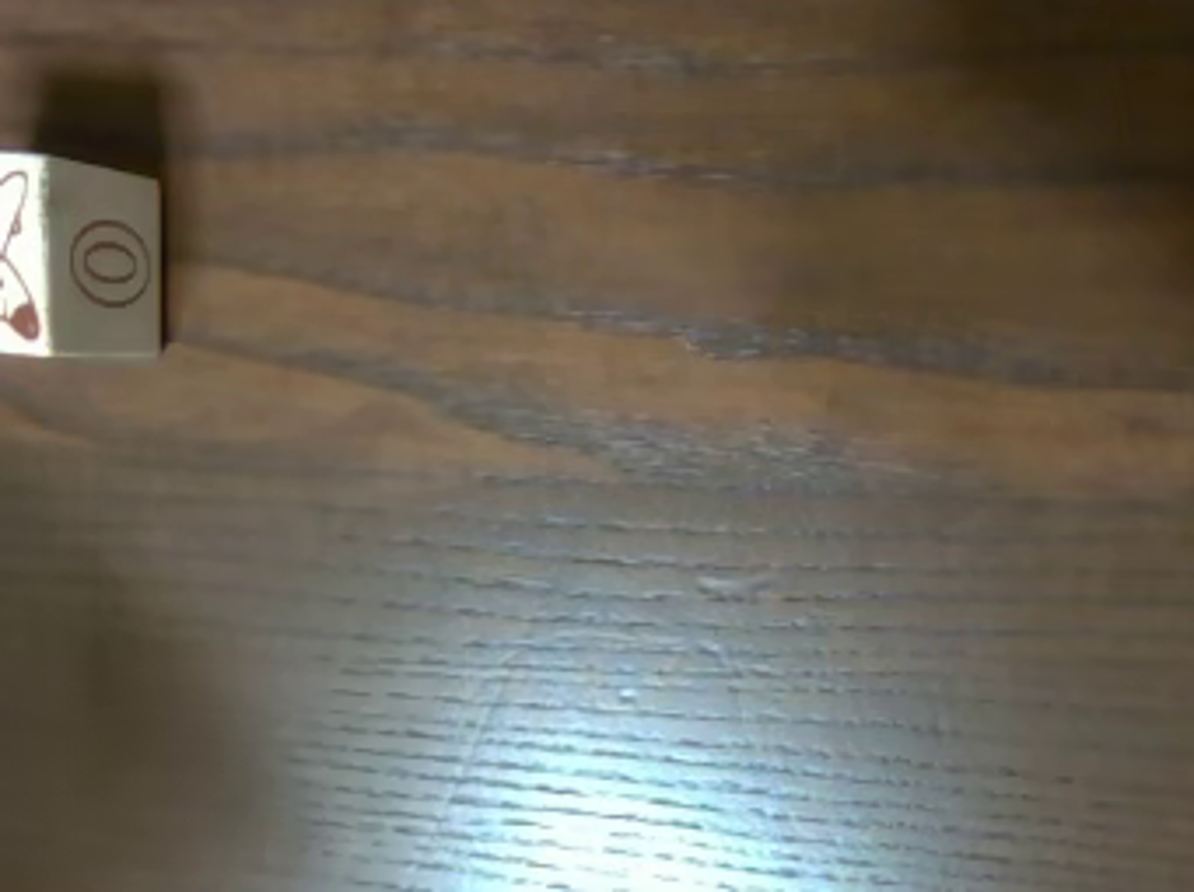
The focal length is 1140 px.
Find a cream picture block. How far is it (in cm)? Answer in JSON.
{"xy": [22, 232], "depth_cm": 17.1}
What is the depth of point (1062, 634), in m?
0.18
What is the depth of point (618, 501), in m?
0.19
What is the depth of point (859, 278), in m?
0.18
